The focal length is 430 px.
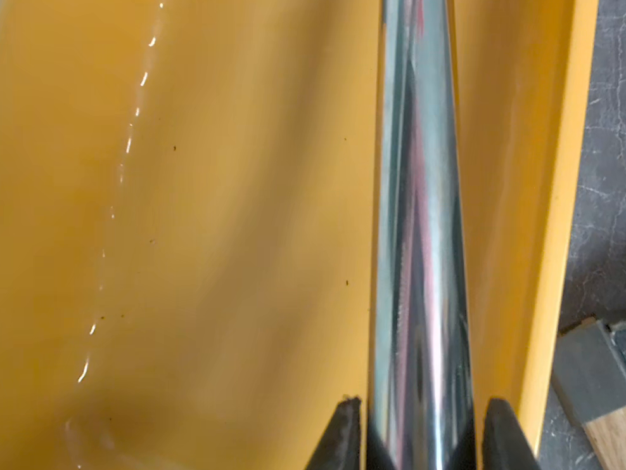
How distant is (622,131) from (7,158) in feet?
0.939

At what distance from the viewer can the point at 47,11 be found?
230 millimetres

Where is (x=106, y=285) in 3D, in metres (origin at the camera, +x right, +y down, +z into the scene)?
(-0.106, 0.024, 0.271)

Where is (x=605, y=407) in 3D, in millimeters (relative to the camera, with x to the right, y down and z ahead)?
(111, 62, 146)

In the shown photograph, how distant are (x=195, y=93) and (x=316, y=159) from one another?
3.26 inches

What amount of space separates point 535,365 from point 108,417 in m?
0.227

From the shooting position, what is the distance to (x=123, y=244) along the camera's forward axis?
0.269 metres

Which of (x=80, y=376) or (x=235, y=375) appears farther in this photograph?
(x=80, y=376)

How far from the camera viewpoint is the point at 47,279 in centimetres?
25.4

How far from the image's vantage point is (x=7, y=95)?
0.745ft

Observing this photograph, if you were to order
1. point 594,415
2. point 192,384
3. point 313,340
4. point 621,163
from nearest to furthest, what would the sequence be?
point 594,415 < point 621,163 < point 313,340 < point 192,384

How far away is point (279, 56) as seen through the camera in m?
0.240

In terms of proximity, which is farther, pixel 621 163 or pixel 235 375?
pixel 235 375

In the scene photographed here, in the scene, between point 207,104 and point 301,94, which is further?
point 207,104

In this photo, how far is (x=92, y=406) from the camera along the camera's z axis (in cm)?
26.7

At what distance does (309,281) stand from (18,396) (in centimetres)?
14.4

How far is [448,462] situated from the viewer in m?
0.078

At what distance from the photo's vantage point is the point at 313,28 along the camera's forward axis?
0.764 ft

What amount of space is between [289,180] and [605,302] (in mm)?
167

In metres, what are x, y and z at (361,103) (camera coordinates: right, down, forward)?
(0.026, -0.065, 0.219)

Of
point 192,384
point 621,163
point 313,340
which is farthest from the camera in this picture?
point 192,384

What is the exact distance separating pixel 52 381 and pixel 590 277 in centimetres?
27.2

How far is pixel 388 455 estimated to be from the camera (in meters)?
0.081
